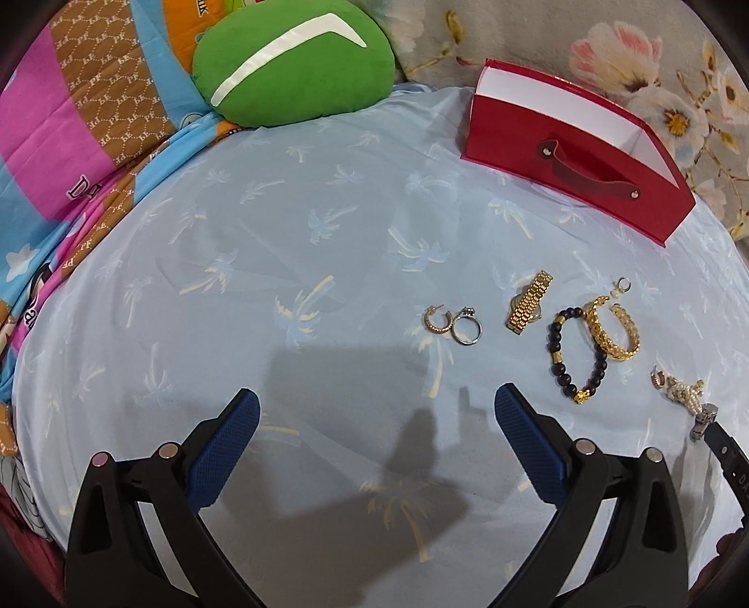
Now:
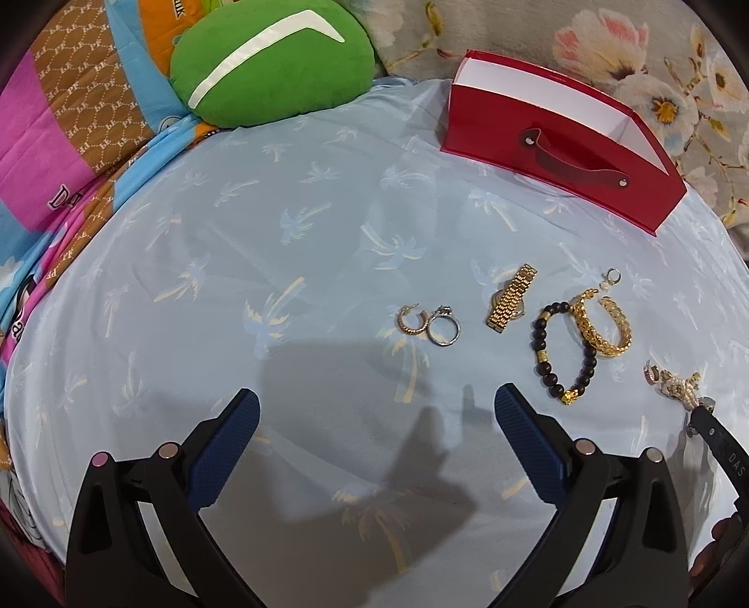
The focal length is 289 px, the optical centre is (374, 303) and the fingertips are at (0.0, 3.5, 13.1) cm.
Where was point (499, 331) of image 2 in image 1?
[517, 333]
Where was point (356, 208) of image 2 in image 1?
[382, 212]
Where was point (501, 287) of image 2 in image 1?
[520, 292]
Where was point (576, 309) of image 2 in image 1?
[589, 314]
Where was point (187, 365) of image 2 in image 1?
[214, 357]
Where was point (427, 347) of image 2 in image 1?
[451, 345]
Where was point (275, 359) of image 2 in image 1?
[304, 353]
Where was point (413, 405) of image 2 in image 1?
[438, 400]
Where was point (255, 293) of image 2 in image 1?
[285, 290]
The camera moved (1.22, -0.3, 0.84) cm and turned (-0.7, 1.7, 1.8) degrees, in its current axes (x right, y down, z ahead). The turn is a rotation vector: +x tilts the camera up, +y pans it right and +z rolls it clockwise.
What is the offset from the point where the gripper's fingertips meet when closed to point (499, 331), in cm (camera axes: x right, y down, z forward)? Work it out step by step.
Same point in image 1: (517, 333)
Lens distortion: small
With the camera's turn undone = (517, 333) rotated by (0.7, -1.7, -1.8) degrees = (507, 325)
Parallax in x = 507 - 499 = 8 px, too small to triangulate
Estimated depth ≈ 16.8 cm
Right of the camera ≈ 7.8 cm
Down from the camera ≈ 1.7 cm
Offset = (right, down, depth) - fingertips = (7.8, 1.7, 16.8) - (0.0, 3.5, 13.1) = (7.8, -1.8, 3.7) cm
Would the fingertips close on that exact spot? no
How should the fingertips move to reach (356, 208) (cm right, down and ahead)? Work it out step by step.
Same point in image 1: (382, 212)
Lens distortion: small
With the camera's turn undone = (382, 212) rotated by (0.7, -1.7, -1.8) degrees = (371, 208)
Parallax in x = 371 - 356 = 15 px
Pixels from centre = 371 - 374 = -3 px
Depth = (focal length × move right - pixels from centre × move ahead) / parallax = (289 × 1.22 - (-3) × 0.84) / 15 = (352.58 - (-2.52)) / 15 = 355.1 / 15 = 23.7 cm
Right of the camera ≈ -1.5 cm
Down from the camera ≈ -8.1 cm
Offset = (right, down, depth) - fingertips = (-1.5, -8.1, 23.7) - (0.0, 3.5, 13.1) = (-1.5, -11.6, 10.6) cm
Would the fingertips close on that exact spot? no
